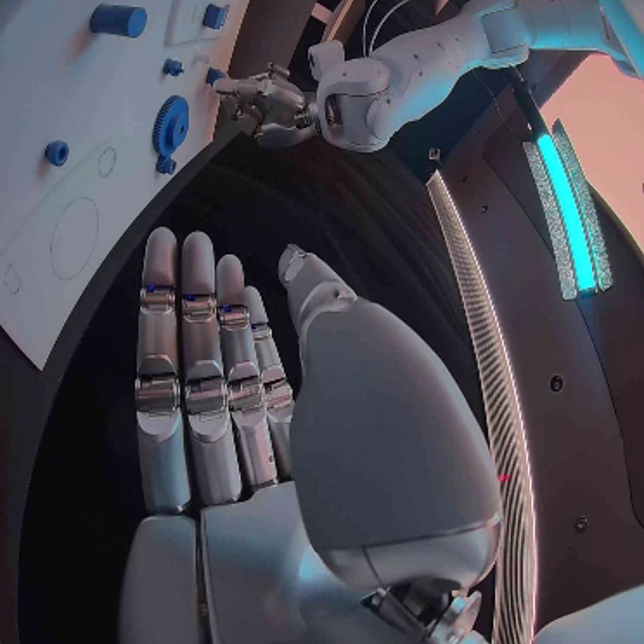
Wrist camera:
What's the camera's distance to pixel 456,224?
Estimated at 2.02 m.

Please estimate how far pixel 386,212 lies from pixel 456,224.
Best guess: 1.12 m.

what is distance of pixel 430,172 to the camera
It's 2.62 m away.

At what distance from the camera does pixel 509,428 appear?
Looks like 1.03 m.

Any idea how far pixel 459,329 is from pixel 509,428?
I get 0.59 m.

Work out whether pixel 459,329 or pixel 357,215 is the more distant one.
Pixel 459,329.

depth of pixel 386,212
That's 1.40 m.

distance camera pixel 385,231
Pixel 385,231 sits about 1.26 m away.

